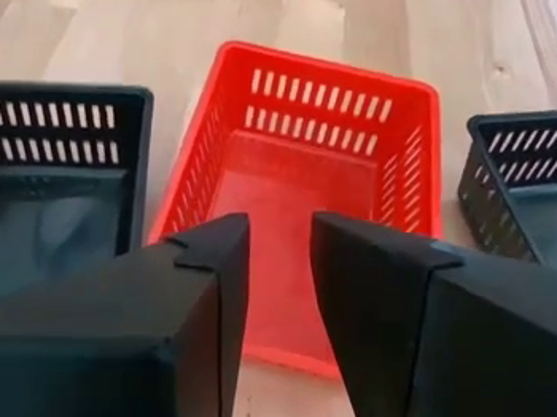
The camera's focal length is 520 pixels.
- To look directly at the black basket @ (10, 166), should a person sharing the camera's viewpoint turn left or right?
- Left
- Which side of the image centre is crowded by the black basket @ (10, 166), left or right?
- Left
